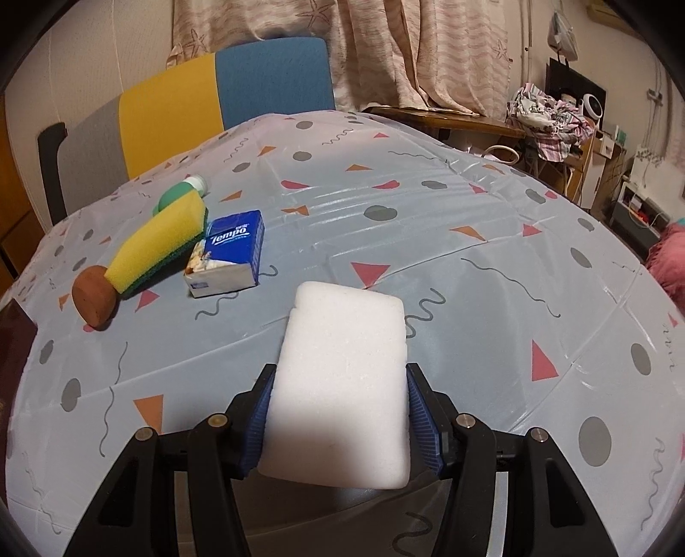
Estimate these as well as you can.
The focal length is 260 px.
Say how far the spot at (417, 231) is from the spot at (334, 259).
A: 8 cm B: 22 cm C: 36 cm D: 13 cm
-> A: 8 cm
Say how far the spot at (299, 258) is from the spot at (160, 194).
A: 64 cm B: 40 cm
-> B: 40 cm
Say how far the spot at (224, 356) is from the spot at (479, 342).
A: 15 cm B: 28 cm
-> A: 15 cm
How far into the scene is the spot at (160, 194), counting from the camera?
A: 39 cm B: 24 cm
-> A: 39 cm
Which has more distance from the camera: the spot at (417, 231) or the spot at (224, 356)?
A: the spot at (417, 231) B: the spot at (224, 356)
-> A: the spot at (417, 231)
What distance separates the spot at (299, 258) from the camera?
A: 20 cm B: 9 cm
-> A: 20 cm
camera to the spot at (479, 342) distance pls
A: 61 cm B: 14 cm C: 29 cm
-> B: 14 cm
